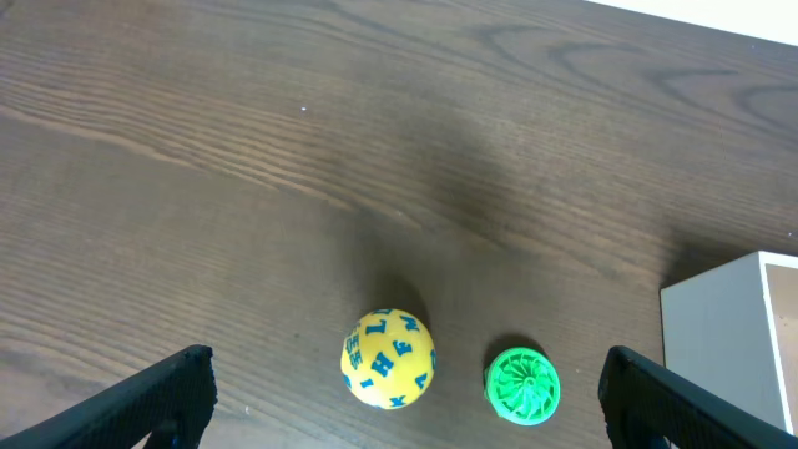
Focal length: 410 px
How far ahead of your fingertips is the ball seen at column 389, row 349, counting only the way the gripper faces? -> To be level with the ball seen at column 389, row 349, the gripper must still advance 12.3 cm.
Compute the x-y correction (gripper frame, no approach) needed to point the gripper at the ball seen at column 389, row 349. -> To center the ball seen at column 389, row 349 on the tool axis, the gripper moves 0.7 cm to the left and 11.0 cm down.
